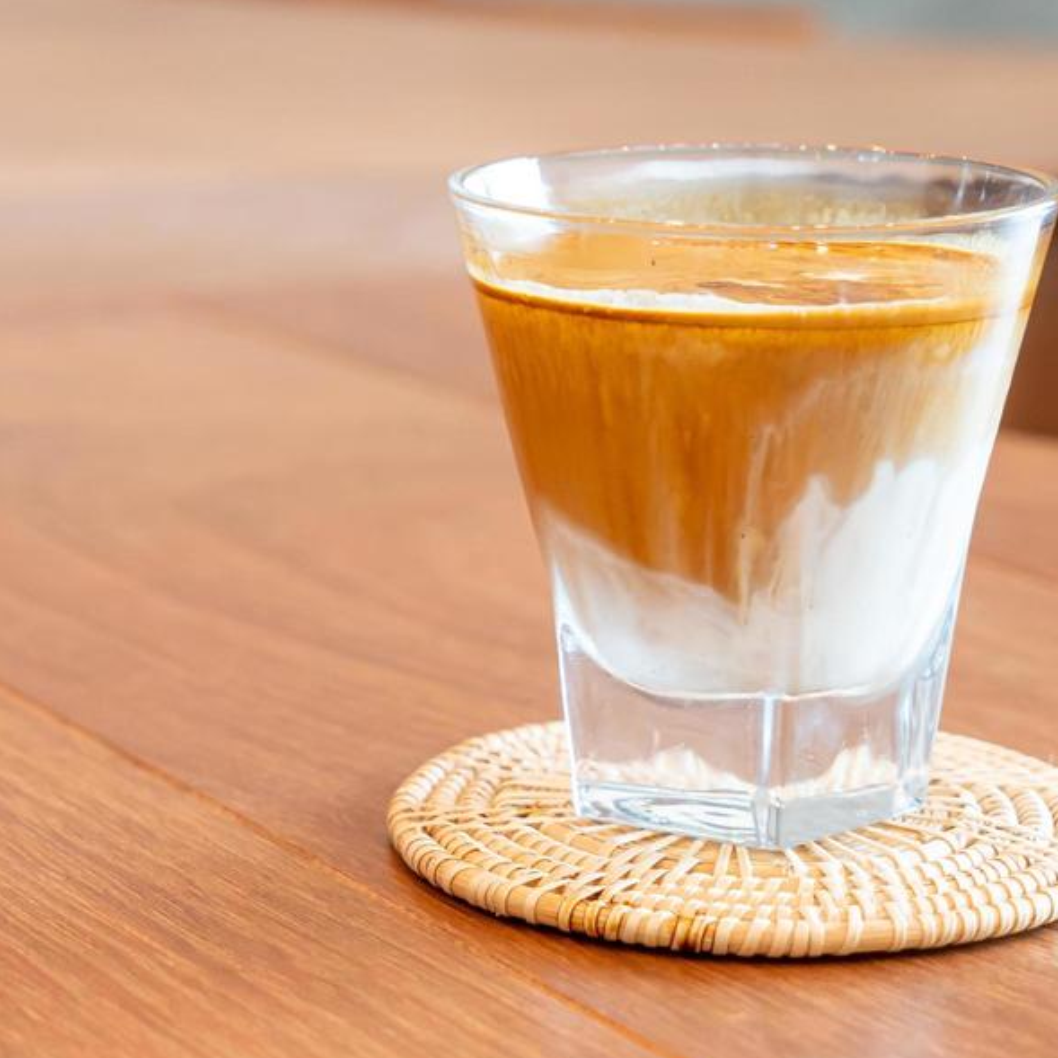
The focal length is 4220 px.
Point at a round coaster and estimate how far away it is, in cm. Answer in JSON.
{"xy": [748, 891], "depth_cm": 55.7}
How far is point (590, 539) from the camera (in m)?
0.573
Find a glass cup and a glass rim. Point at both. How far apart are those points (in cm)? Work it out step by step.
Glass cup: at (753, 455), depth ≈ 55.6 cm
Glass rim: at (771, 232), depth ≈ 55.7 cm
Gap in the image plane ≈ 3.0 cm
Depth gap = 55.7 − 55.6 = 0.1 cm
Total distance = √(gap in the image plane² + depth gap²) = √(3.0² + 0.1²) = 3.0 cm
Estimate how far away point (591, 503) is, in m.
0.570
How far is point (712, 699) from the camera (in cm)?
56.7
